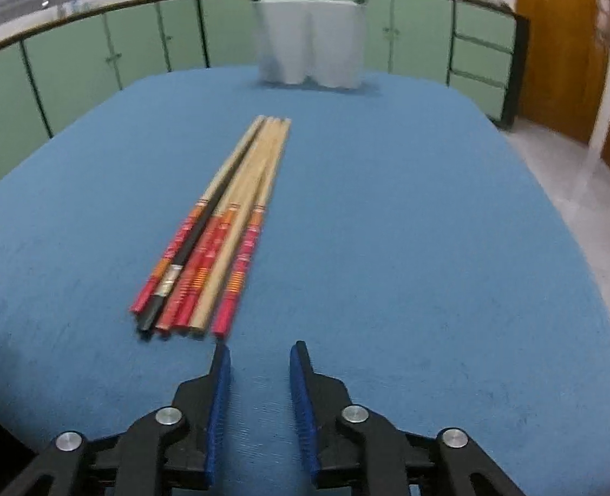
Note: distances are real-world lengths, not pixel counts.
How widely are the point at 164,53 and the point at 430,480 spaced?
2.223m

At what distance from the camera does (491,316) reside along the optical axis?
14.3 cm

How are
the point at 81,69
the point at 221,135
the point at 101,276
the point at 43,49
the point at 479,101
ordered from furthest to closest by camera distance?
the point at 479,101
the point at 81,69
the point at 43,49
the point at 221,135
the point at 101,276

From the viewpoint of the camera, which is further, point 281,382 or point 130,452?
point 281,382

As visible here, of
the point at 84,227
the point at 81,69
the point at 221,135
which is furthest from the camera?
the point at 81,69

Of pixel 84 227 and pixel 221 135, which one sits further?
pixel 221 135

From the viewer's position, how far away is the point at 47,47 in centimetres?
93.7

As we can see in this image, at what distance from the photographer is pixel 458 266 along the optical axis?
0.168 m

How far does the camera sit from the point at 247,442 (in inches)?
3.97

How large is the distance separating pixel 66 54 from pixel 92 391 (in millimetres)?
1671

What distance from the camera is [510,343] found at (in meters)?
0.132

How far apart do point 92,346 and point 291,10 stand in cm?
41.5

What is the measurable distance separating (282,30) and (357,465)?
1.465 ft

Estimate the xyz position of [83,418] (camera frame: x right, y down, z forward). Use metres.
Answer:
(-0.087, 0.069, 0.098)

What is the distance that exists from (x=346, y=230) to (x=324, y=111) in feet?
0.646

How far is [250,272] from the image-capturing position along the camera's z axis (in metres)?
0.160

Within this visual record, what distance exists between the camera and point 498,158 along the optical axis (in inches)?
10.84

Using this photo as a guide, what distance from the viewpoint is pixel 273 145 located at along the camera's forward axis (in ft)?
0.839

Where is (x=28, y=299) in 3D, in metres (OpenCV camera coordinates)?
(-0.157, 0.028, 0.140)

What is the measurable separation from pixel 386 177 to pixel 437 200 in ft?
0.131

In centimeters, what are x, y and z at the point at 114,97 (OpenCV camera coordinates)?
(-30.7, -26.0, 44.7)

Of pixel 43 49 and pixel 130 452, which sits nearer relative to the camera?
pixel 130 452

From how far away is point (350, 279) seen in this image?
15.9cm
